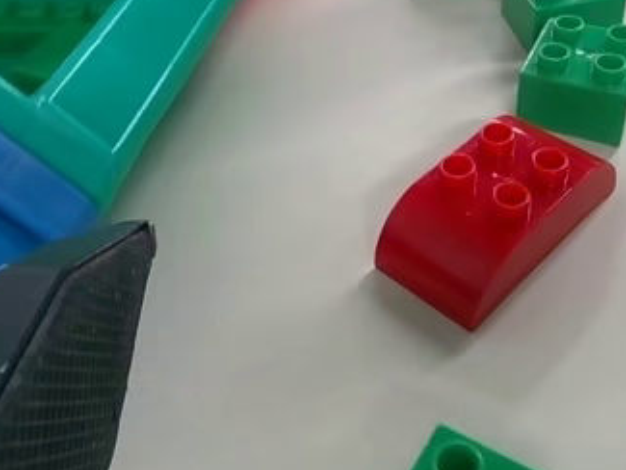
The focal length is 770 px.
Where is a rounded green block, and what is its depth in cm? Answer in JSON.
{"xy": [64, 0], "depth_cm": 27.7}
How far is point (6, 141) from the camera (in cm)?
16.8
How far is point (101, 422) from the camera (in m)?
0.081
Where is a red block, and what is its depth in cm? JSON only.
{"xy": [470, 230], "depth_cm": 17.9}
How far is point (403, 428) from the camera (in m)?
0.167
